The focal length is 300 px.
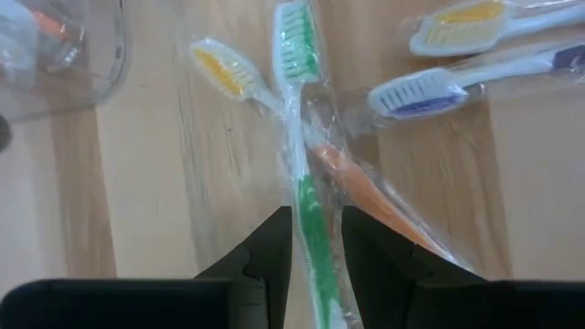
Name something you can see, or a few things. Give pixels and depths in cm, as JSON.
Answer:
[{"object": "green toothbrush", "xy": [303, 156], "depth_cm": 11.2}]

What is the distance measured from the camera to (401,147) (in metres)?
0.115

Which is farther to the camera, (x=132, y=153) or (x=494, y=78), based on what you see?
(x=132, y=153)

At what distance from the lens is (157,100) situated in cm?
13.1

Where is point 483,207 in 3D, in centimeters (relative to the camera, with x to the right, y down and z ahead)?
(7.2, 1.5, 11.1)

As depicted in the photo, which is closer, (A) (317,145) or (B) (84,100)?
(A) (317,145)

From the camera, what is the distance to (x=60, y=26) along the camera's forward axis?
135 millimetres

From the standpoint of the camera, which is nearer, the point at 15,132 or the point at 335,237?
the point at 335,237

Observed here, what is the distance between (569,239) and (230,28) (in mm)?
155

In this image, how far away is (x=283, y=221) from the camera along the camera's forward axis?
0.292 feet

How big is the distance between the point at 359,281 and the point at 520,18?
4.13 inches

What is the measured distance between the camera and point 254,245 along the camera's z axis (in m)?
0.072

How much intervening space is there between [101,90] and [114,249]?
74mm

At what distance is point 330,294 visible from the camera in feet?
0.365

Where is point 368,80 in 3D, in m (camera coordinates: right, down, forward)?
(0.029, -0.034, 0.117)

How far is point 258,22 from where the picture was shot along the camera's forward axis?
123 mm

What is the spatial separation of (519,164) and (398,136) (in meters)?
0.045

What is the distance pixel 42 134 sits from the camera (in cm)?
14.0
